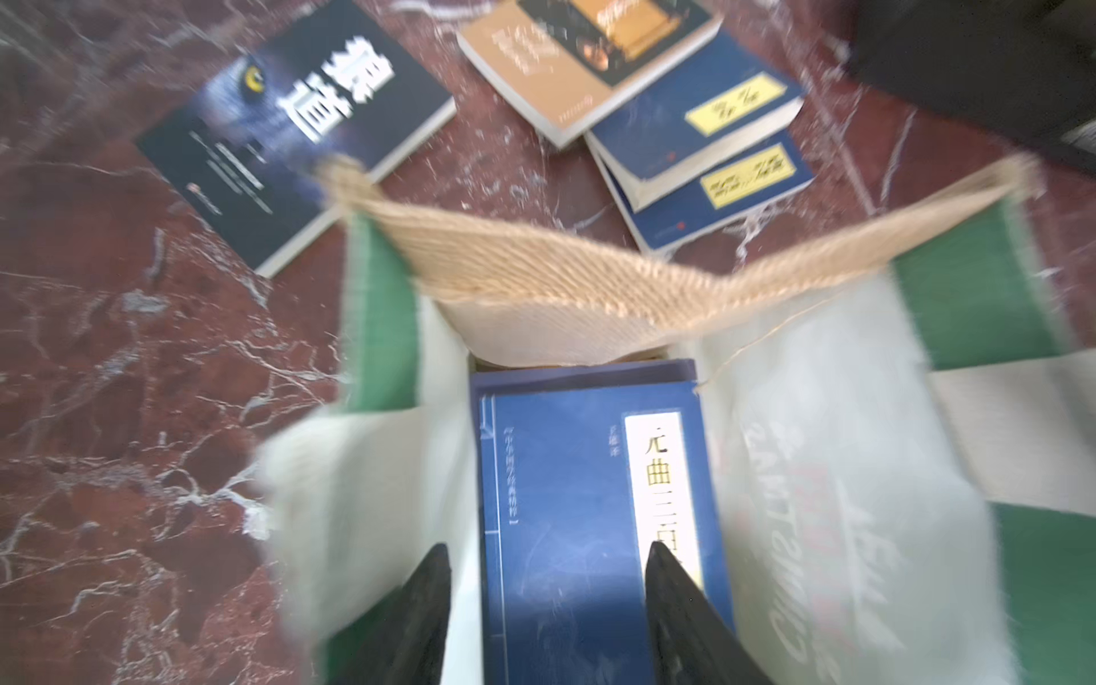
1. Looking from the camera, where would a wedge on the blue book at (721, 103) stop it from drifting sideways into the navy book at (329, 91), left or right?
left
2. If the gripper drifted off the blue book at (721, 103) and ended up over the navy book at (329, 91), which way did it drift, left or right?
left
